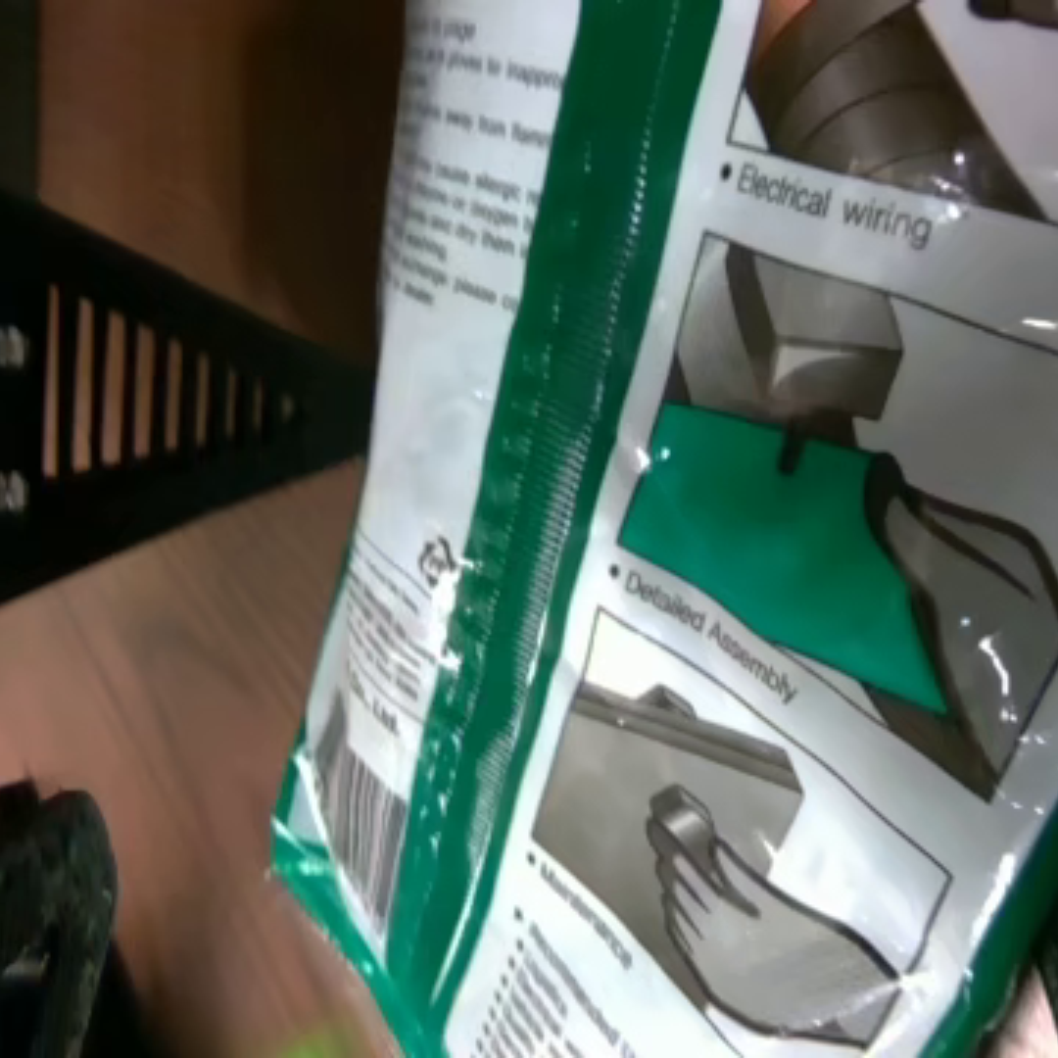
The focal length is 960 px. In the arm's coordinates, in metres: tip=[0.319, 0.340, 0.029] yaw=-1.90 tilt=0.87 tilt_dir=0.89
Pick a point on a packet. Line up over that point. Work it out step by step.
Packet: pixel (906, 292)
Going straight down, the gripper lands at: (727, 793)
Offset right in the image: about 0.019 m
Offset up in the image: about 0.057 m
Image right, in the arm's axes = (cos(yaw), sin(yaw)) = (cos(-1.90), sin(-1.90)) = (-0.323, -0.946)
Image up, in the arm's axes = (-sin(yaw), cos(yaw)) = (0.946, -0.323)
Move = offset right * image right + offset up * image up = 0.019 * (-0.323, -0.946) + 0.057 * (0.946, -0.323) = (0.048, -0.036) m
New position = tip + move = (0.319, 0.340) + (0.048, -0.036) = (0.367, 0.304) m
Length of the move = sqrt(0.048^2 + (-0.036)^2) = 0.060 m
Lined up before the move (within 0.02 m)? 0.060 >= 0.02, so no
